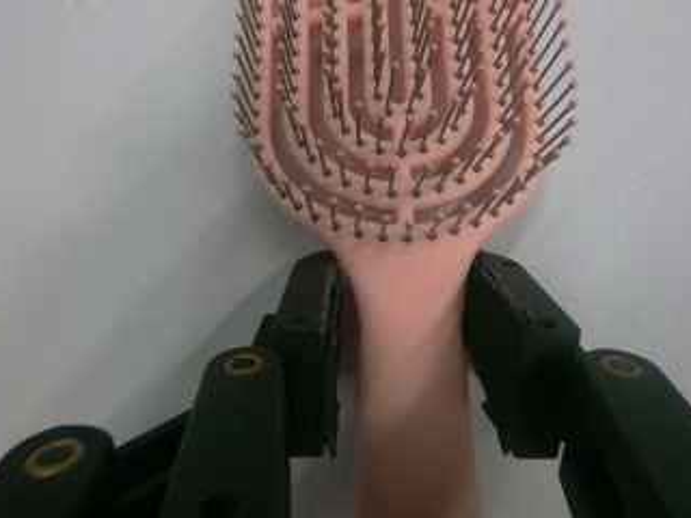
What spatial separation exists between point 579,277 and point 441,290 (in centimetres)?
4.7

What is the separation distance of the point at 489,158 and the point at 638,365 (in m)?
0.04

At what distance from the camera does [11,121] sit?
0.414 ft

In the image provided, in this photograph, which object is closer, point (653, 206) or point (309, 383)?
point (309, 383)

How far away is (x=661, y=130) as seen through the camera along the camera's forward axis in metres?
0.12

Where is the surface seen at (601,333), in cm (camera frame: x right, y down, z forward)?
(6.2, 1.8, 11.0)

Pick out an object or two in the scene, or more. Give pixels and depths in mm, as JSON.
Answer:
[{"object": "tabletop", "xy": [68, 216], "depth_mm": 122}, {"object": "hairbrush", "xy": [402, 119], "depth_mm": 89}]

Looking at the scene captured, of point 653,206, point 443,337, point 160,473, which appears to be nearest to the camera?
point 160,473

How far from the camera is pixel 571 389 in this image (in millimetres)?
66

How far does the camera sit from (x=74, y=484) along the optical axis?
5.3 centimetres

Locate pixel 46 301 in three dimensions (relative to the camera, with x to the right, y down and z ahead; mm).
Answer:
(-74, 10, 119)

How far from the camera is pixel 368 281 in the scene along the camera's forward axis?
0.09 meters

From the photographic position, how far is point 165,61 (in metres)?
0.13

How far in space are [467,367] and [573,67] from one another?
0.08 meters

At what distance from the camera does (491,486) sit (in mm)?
104

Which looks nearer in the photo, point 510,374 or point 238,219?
point 510,374

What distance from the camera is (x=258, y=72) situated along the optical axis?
0.318 feet

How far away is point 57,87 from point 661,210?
16.0 centimetres
